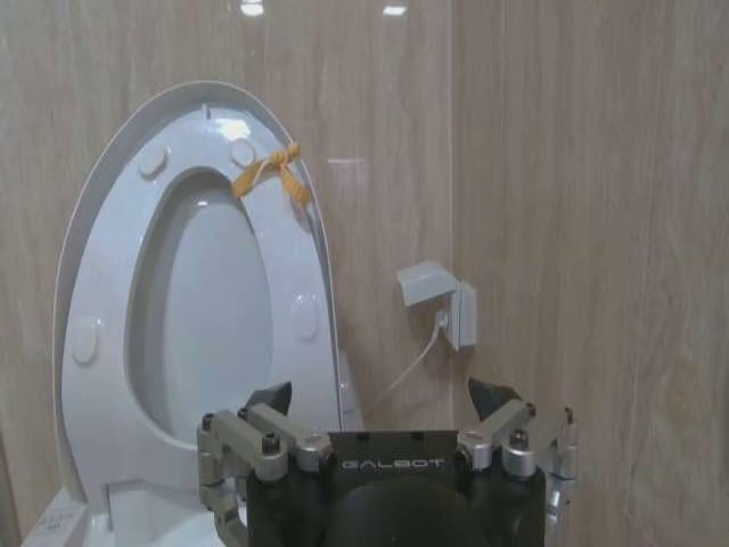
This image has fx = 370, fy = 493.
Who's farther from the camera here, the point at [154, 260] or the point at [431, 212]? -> point at [431, 212]
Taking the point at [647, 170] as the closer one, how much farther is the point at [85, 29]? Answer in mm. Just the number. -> 420
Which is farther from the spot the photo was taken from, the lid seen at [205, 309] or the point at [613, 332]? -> lid seen at [205, 309]
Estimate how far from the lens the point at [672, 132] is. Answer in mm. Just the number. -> 304
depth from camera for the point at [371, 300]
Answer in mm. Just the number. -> 868
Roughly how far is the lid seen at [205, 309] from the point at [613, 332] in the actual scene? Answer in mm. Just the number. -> 538
